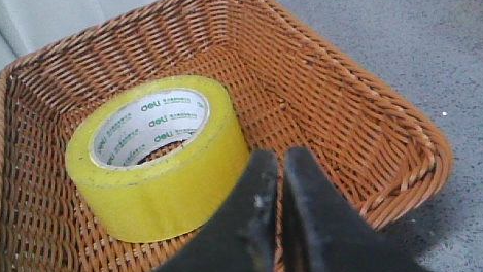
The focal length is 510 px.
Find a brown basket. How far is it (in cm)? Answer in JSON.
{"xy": [44, 263], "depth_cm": 30.1}
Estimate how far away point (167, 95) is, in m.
0.359
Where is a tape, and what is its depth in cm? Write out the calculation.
Position in the image: (157, 199)
Opposite edges: (84, 197), (237, 121)
Apparent size = √((237 − 84)² + (197 − 121)²) = 171 px
Actual size ≈ 10.0 cm
Depth = focal length × actual size ÷ apparent size = 510 × 10.0 ÷ 171 = 29.8 cm
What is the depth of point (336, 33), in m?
0.503
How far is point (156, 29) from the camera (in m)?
0.472
